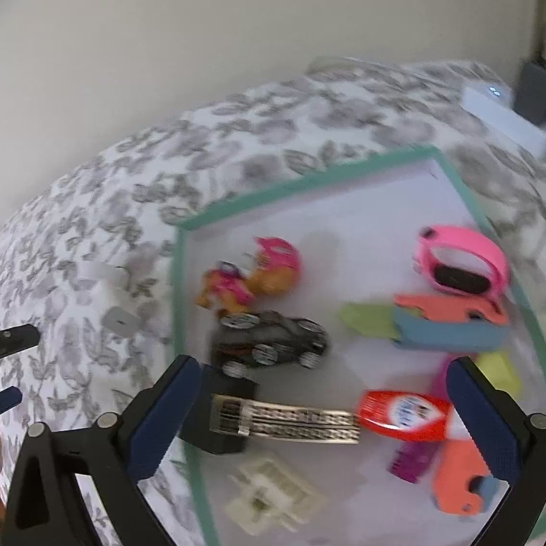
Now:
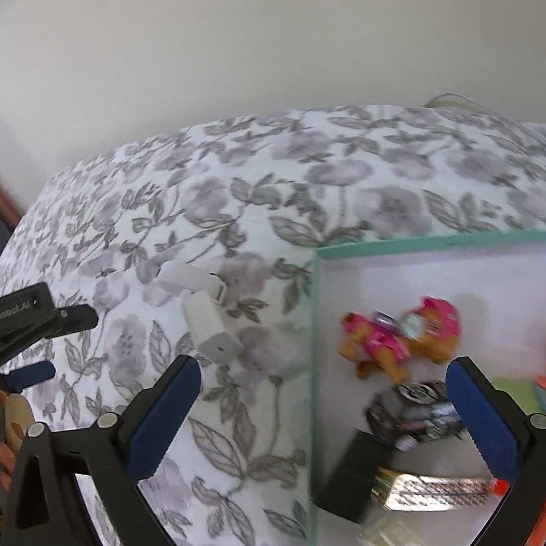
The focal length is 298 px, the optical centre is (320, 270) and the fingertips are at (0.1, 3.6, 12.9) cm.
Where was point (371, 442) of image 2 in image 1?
[214, 374]
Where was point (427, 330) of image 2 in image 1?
[259, 267]
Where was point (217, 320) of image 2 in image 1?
[114, 300]
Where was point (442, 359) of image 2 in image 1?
[277, 291]
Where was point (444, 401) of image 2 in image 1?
[267, 328]
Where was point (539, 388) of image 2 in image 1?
[397, 308]
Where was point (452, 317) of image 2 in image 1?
[283, 251]
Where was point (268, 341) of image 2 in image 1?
[159, 310]
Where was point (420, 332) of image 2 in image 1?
[252, 270]
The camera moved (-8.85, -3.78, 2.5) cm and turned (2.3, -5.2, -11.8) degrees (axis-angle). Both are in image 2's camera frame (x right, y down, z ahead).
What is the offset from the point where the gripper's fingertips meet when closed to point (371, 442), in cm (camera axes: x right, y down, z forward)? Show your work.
Same point in image 1: (214, 374)
Lens distortion: too large to triangulate
Estimated depth ≈ 13.8 cm
Right of the camera ≈ 2.7 cm
Down from the camera ≈ 9.2 cm
From the fingertips = (right, down, depth) - fingertips = (2.7, 9.2, 13.8) - (0.1, 3.6, 12.9) = (2.6, 5.6, 0.9) cm
Would closing now pinch that exact spot? no
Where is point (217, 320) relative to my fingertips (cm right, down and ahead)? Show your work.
Same point in image 1: (114, 300)
Lens distortion: too large to triangulate
Estimated depth ≈ 19.7 cm
Right of the camera ≈ -7.2 cm
Down from the camera ≈ 3.5 cm
From the fingertips = (right, down, depth) - fingertips = (-7.2, 3.5, 19.7) - (0.1, 3.6, 12.9) = (-7.3, -0.1, 6.8) cm
Would closing now pinch that exact spot? no
